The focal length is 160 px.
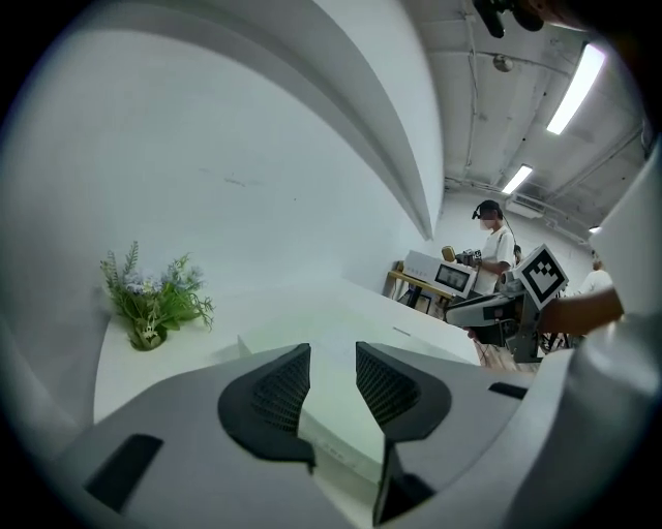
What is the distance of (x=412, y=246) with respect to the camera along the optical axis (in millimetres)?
2226

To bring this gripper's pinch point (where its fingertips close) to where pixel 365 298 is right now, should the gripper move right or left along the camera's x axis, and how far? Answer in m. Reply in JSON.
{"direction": "right", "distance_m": 0.123}

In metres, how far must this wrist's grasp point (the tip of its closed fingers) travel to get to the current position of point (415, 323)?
0.446

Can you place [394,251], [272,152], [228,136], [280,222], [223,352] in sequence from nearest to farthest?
[223,352]
[228,136]
[272,152]
[280,222]
[394,251]

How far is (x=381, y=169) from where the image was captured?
778mm

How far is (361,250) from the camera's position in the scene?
0.871m

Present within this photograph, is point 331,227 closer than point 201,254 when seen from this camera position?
No

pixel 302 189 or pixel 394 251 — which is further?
pixel 394 251

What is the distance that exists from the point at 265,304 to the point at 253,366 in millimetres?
328

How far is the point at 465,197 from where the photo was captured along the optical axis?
3.594 meters

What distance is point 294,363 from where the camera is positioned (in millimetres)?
90

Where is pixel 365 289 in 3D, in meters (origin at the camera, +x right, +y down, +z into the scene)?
(0.151, 0.113, 0.670)

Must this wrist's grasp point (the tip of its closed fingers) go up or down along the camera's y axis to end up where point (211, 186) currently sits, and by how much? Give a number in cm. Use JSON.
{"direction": "up", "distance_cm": 21.4}

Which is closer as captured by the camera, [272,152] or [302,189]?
[272,152]

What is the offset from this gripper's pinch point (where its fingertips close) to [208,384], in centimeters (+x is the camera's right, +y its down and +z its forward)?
(-6.5, 0.3, -6.0)

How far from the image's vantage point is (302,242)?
506 mm

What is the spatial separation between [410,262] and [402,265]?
24.5cm

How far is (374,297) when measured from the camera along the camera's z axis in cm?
60.8

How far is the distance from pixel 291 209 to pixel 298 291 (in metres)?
0.258

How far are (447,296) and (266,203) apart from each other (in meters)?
1.489

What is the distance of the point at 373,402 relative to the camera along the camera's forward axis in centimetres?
8.1

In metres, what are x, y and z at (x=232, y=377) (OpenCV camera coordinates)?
(-0.050, 0.057, 0.060)

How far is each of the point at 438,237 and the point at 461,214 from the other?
3.334 ft

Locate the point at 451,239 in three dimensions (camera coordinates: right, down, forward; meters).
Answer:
(3.580, -0.751, 3.940)

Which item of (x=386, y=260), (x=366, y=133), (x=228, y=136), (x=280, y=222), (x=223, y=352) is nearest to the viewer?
(x=223, y=352)

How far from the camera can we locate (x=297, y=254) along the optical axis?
505 mm

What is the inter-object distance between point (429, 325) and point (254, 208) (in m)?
0.624
